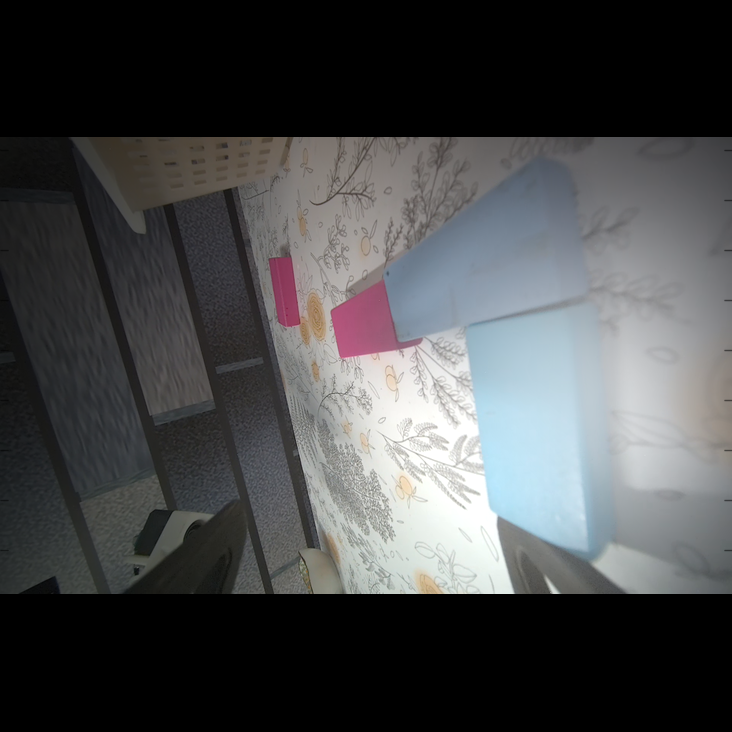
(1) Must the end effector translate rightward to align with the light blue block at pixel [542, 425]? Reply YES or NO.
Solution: YES.
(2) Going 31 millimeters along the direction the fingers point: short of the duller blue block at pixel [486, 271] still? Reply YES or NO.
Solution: NO.
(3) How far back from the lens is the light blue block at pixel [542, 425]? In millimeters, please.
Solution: The camera sees the light blue block at pixel [542, 425] at a depth of 69 millimeters.
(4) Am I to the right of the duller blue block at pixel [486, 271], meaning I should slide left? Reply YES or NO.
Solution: NO.
